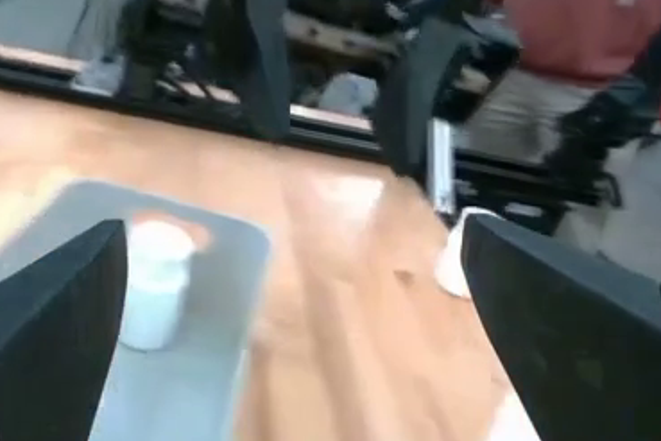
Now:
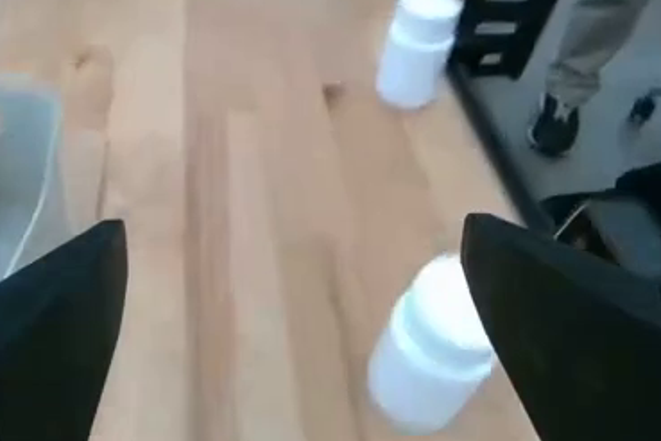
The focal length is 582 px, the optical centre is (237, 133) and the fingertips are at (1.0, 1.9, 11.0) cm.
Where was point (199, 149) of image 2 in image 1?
[318, 303]
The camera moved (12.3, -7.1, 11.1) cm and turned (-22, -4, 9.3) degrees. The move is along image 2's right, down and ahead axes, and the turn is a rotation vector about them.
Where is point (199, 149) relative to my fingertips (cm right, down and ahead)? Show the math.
In image 1: (318, 303)
Lens distortion: small
With the camera's turn undone = (318, 303) rotated by (22, 4, -9.3) degrees = (365, 58)
Disparity in x = 365 - 199 = 166 px
Pixels from centre = 365 - 237 = 128 px
Depth = (focal length * move right - pixels from centre * move ahead) / disparity = (582 * 12.3 - 128 * 11.1) / 166 = (7158.6 - 1420.8) / 166 = 5737.8 / 166 = 34.6 cm
Right of the camera = (x - centre x) * depth / focal length = (199 - 237) * 34.6 / 582 = -2.3 cm
Down from the camera = (y - centre y) * depth / focal length = (149 - 133) * 34.6 / 582 = 1.0 cm
Offset = (right, down, depth) - fingertips = (-2.3, 1.0, 34.6) - (1.0, 1.9, 11.0) = (-3.3, -0.9, 23.6) cm
Is that point where the fingertips would close? no
